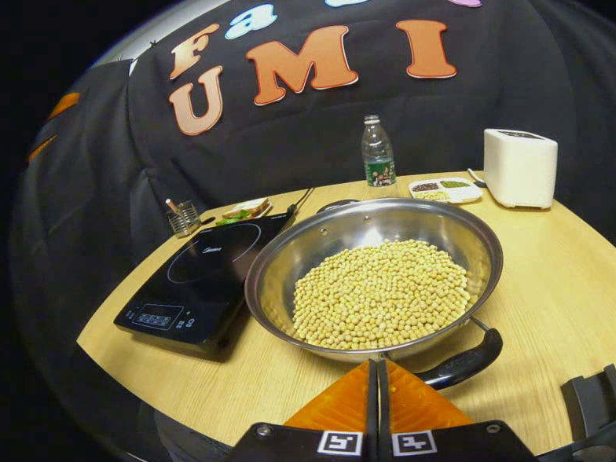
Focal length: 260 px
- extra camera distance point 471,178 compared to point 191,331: 34.0 centimetres
